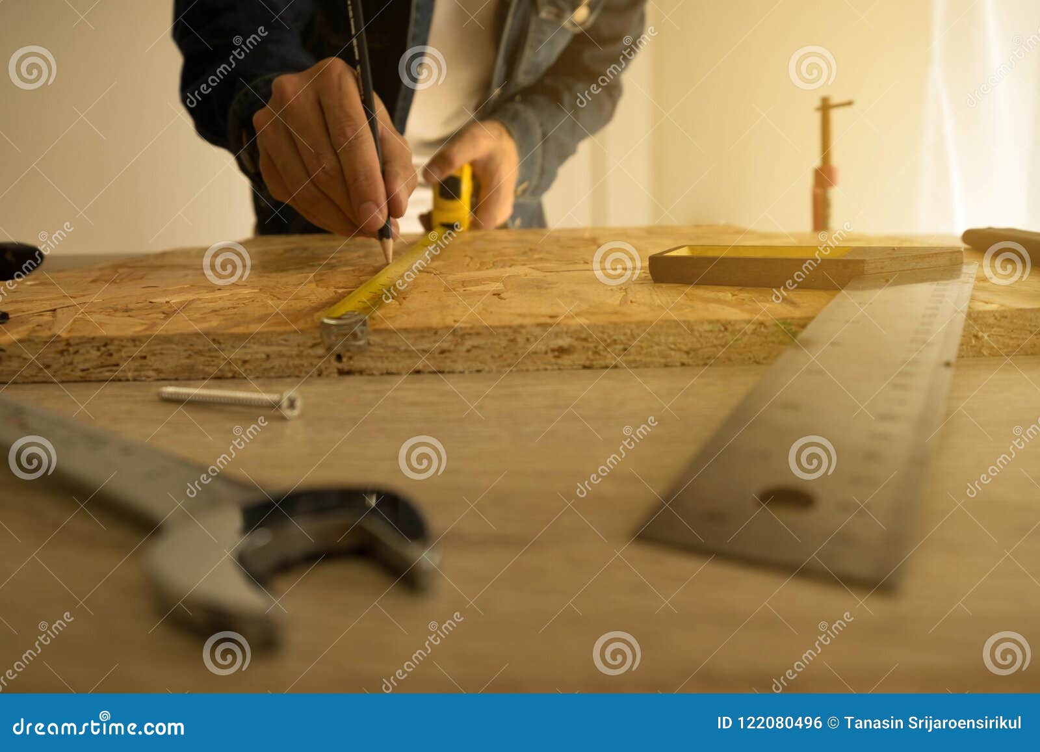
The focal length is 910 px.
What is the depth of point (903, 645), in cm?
19.1
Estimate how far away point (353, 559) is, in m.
0.213
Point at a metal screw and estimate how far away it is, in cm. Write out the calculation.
Position in the image: (235, 398)
Opposite edges: (159, 392), (303, 403)
Apparent size = sqrt((303 - 159)^2 + (403 - 392)^2) = 144 px
Real size: about 4.8 cm
Depth = focal length * real size / apparent size = 910 * 4.8 / 144 = 30.3 cm
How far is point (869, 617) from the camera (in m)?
0.196
